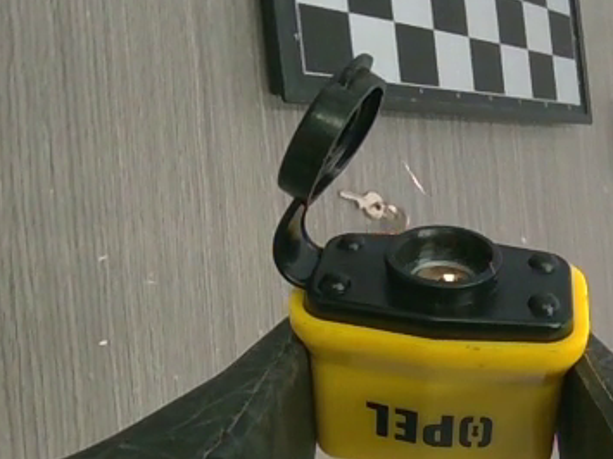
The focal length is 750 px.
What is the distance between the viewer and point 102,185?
13.10 inches

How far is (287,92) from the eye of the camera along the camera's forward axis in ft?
1.225

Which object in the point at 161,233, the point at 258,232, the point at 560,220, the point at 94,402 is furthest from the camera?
the point at 560,220

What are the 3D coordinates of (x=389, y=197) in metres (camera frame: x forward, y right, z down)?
(0.445, 0.050, -0.019)

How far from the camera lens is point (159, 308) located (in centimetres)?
34.3

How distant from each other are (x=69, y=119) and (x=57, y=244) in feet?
0.167

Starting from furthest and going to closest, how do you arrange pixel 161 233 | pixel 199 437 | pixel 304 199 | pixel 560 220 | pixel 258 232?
pixel 560 220
pixel 258 232
pixel 161 233
pixel 304 199
pixel 199 437

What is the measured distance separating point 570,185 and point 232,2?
33.0 cm

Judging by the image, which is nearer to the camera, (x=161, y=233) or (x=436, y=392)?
(x=436, y=392)

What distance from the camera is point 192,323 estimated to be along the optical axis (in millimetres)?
352

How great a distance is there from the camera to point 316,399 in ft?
0.424

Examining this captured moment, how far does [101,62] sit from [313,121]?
0.821 ft

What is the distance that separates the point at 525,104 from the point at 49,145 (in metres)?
0.325

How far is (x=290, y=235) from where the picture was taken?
0.124 m

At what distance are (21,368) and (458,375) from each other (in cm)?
23.1

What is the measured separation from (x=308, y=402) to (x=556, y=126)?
509mm

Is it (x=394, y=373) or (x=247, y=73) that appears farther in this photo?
(x=247, y=73)

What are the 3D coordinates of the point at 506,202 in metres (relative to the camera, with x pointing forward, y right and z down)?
(0.524, 0.144, -0.019)

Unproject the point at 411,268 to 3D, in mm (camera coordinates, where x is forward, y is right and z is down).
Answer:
(125, 18, 7)

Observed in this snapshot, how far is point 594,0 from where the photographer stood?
64.3cm

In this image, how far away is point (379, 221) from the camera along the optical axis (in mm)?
436

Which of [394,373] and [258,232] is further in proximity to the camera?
[258,232]

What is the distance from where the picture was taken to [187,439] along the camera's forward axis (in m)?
0.090
